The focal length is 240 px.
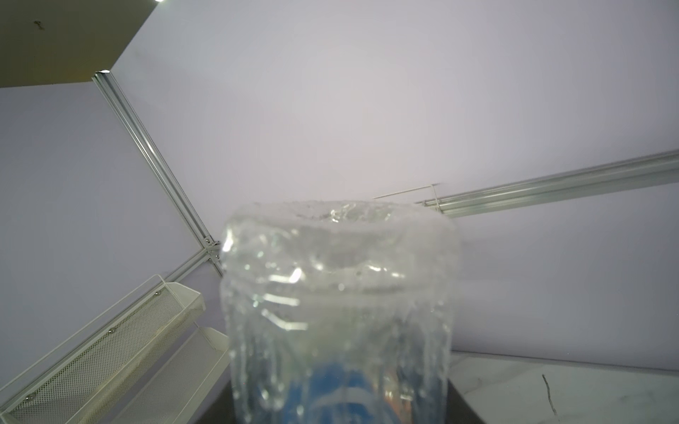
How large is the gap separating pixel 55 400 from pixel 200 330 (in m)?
0.296

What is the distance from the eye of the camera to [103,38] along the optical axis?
1.776ft

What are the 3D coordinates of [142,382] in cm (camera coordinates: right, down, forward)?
(-49.0, 41.6, 60.5)

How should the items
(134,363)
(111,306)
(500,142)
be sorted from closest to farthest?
(500,142), (134,363), (111,306)

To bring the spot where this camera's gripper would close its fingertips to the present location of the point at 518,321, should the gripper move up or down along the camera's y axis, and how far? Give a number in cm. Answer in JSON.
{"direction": "down", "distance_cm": 18.1}

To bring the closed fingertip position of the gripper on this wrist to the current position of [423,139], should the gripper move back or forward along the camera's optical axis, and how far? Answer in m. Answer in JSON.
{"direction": "forward", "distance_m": 0.323}

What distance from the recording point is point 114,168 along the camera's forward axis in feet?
2.131

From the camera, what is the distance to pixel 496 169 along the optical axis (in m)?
0.398

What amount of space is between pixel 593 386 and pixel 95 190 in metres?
1.171

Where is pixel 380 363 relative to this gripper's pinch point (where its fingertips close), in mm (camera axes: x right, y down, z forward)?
(11, -12, -31)

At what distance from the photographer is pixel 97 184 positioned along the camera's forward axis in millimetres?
614

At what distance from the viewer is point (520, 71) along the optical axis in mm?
332

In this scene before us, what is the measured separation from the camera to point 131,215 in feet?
2.179

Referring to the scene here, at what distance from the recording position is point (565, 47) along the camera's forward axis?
1.003ft

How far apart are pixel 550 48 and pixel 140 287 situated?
38.20 inches

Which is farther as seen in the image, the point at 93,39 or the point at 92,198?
the point at 92,198

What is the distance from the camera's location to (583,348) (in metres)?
0.486

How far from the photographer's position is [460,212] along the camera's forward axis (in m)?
0.439

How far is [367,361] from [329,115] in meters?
0.450

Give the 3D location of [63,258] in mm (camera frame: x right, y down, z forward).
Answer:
(-621, 111, 542)

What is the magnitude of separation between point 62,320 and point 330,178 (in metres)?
0.661

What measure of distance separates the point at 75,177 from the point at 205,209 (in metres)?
0.294

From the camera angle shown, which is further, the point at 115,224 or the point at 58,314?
the point at 115,224

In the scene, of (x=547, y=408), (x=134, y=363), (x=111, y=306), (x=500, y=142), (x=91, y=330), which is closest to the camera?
(x=500, y=142)

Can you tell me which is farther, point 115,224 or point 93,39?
point 115,224

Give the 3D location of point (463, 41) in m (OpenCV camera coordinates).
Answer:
(0.184, -0.221, 0.340)

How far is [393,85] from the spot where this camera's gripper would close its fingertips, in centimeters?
39.9
